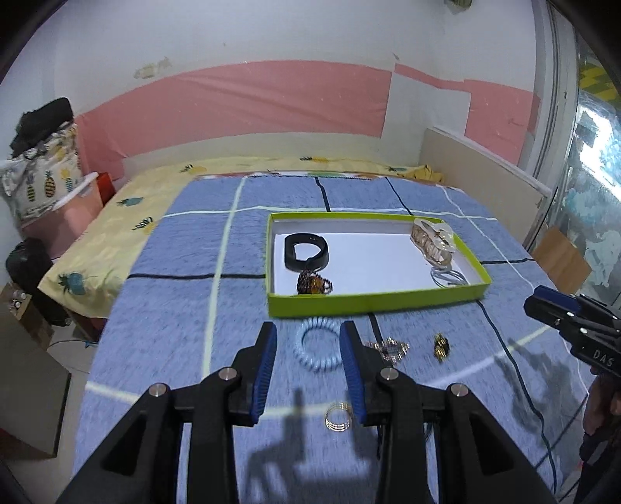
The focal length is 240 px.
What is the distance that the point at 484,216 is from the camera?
1.506 ft

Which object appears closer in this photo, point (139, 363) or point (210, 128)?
point (139, 363)

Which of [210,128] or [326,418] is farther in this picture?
[210,128]

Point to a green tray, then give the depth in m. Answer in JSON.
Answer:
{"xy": [373, 304], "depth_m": 0.226}

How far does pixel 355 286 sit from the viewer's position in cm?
26.6

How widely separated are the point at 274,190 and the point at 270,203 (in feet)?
0.173

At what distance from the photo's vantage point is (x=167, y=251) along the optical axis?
0.292 m

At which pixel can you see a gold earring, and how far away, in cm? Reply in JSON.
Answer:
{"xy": [441, 346], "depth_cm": 19.7}

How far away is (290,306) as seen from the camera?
21.6 cm

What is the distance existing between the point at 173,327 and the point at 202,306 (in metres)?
0.039

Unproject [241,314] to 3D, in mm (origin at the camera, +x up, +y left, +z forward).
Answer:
(-48, 65, 229)

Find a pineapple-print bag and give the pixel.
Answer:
[43, 182]

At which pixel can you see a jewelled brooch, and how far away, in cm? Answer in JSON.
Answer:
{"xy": [390, 349], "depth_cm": 20.5}

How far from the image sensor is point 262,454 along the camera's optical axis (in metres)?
0.131

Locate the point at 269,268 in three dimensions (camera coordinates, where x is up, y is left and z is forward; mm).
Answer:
(-2, 39, 247)

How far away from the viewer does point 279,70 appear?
0.979 metres

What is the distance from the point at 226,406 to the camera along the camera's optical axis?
0.202ft

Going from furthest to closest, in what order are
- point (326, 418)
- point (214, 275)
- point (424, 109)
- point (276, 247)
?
point (424, 109)
point (276, 247)
point (214, 275)
point (326, 418)

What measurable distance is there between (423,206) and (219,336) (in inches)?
17.60

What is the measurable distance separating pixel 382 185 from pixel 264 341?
0.464 meters

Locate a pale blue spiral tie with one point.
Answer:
[318, 349]

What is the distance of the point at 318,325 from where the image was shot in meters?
0.220

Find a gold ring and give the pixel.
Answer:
[339,417]
